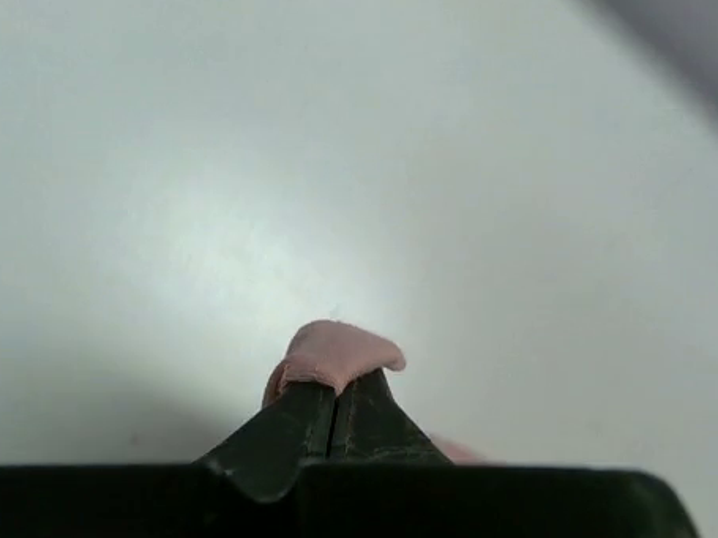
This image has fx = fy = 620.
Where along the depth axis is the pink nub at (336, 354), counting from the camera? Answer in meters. I'd estimate 0.137 m.
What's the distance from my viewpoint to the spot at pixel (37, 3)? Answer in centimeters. The spot at pixel (37, 3) sits about 40.6 cm away.
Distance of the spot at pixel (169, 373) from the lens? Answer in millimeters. It's about 404 mm away.
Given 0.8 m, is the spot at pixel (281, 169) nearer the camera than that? yes
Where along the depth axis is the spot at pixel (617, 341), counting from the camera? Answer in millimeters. Depth: 543 mm.
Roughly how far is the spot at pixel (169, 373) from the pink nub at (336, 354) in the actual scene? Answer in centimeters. About 29.6 cm.
